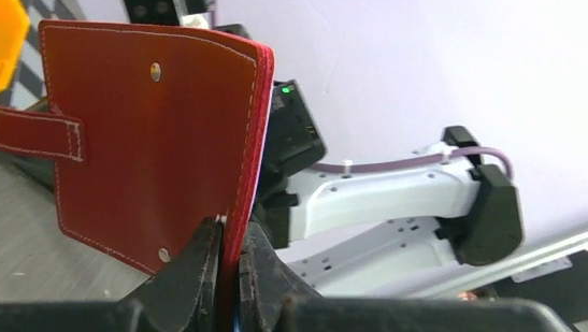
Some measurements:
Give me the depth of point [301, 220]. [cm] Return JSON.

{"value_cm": 41.9}

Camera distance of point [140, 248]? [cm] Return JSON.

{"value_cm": 17.6}

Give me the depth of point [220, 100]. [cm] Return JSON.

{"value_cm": 13.0}

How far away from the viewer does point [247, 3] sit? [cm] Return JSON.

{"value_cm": 75.5}

